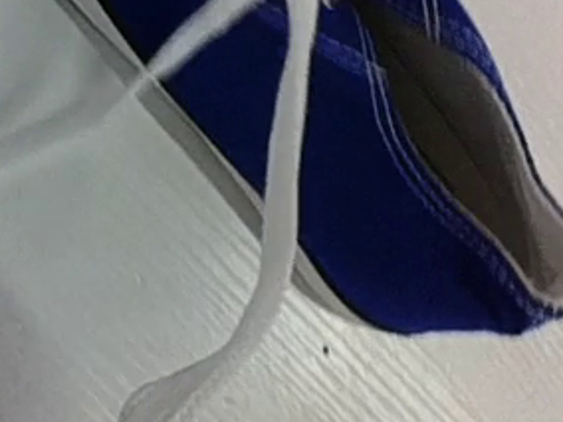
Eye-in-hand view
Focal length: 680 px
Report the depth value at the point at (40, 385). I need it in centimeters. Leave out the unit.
19.2

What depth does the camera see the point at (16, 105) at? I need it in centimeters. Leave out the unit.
19.0

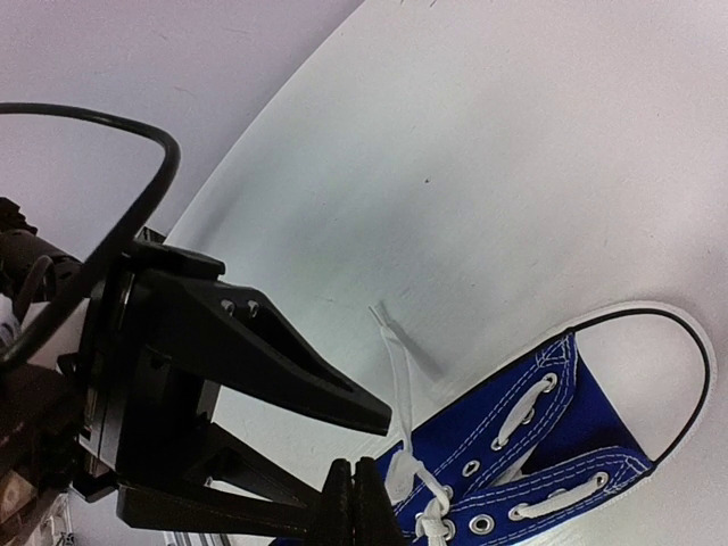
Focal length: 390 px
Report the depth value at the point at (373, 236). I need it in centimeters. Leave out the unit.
30.2

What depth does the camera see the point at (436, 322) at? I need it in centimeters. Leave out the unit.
24.3

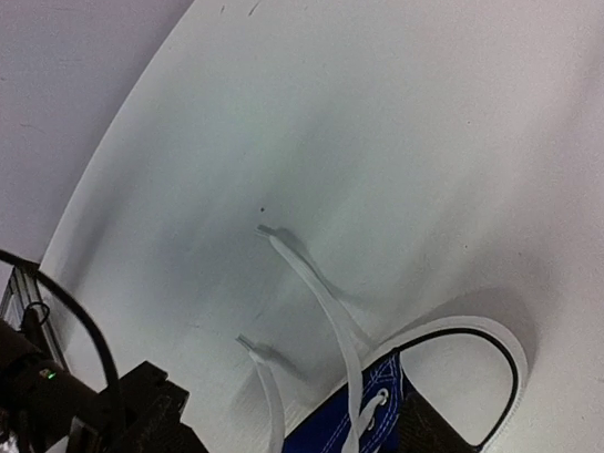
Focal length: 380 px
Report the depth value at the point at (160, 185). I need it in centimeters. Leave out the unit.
39.8

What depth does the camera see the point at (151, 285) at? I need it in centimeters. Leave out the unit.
36.6

